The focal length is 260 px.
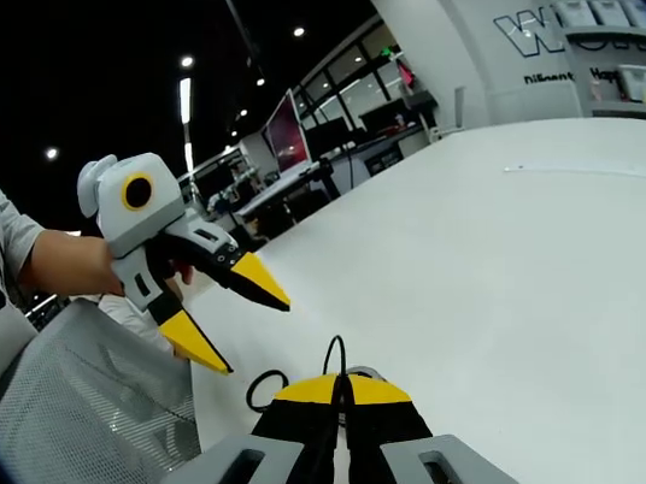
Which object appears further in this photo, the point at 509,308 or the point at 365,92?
the point at 365,92

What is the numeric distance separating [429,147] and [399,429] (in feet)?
2.864

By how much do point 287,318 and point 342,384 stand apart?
0.191 meters

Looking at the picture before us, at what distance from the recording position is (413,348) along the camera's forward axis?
0.537ft

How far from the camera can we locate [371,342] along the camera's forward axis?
190mm

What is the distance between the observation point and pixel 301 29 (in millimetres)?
2329

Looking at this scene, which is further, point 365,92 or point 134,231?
point 365,92

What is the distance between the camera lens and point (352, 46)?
8.621ft

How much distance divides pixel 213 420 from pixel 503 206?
39.5 centimetres

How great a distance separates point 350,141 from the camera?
2221 millimetres

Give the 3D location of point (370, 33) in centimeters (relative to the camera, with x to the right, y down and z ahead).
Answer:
(52.8, -260.8, 234.8)

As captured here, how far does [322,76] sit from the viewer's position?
328.6 cm

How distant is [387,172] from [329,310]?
0.545 m

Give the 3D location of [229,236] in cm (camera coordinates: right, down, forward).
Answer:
(-7.3, -0.4, 19.0)

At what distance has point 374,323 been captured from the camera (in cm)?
20.9

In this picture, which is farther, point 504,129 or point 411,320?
point 504,129

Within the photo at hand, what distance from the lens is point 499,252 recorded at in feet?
0.650

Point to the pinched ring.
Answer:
(336, 358)
